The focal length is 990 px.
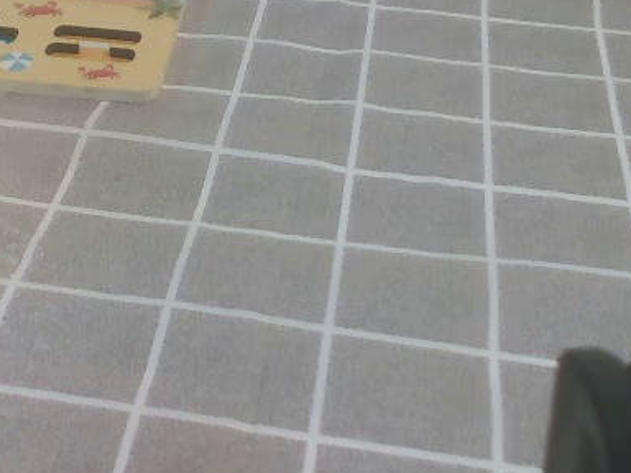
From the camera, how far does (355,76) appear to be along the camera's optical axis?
1.290ft

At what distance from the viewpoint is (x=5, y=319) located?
11.29 inches

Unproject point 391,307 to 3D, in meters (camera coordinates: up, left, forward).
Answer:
(-0.022, -0.023, 0.301)

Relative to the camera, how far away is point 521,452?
0.27 meters

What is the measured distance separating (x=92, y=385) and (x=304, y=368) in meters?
0.06

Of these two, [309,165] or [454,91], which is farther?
[454,91]

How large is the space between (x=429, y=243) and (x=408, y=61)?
109 mm

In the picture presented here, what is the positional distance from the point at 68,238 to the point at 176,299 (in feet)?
0.15

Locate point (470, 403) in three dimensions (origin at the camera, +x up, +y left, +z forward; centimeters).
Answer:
(-4.6, -4.2, 27.6)

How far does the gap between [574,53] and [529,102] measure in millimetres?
44

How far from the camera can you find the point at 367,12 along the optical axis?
0.43 meters

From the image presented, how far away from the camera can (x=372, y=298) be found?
0.994 ft

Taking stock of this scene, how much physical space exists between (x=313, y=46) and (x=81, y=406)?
0.20 metres

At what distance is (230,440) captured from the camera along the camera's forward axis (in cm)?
26.1

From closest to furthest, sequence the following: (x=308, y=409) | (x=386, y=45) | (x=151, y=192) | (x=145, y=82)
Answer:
1. (x=308, y=409)
2. (x=151, y=192)
3. (x=145, y=82)
4. (x=386, y=45)

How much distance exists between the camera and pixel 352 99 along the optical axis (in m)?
0.38

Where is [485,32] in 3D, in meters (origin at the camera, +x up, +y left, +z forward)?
(0.086, -0.071, 0.423)

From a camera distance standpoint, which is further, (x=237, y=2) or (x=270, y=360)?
(x=237, y=2)

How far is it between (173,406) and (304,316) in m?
0.05

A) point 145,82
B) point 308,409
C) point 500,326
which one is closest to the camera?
point 308,409

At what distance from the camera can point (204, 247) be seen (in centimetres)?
31.5

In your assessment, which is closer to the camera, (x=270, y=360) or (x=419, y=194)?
(x=270, y=360)

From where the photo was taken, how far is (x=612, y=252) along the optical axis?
326 mm
